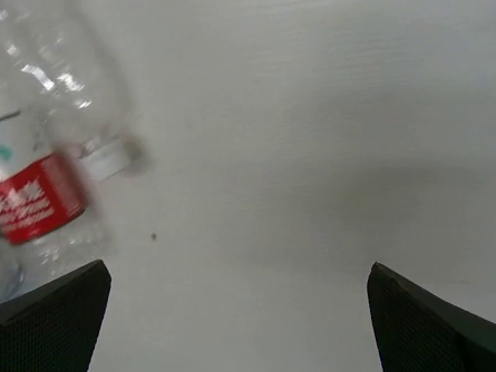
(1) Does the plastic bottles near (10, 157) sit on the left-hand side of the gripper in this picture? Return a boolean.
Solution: True
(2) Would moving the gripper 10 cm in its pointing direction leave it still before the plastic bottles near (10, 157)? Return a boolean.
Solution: True
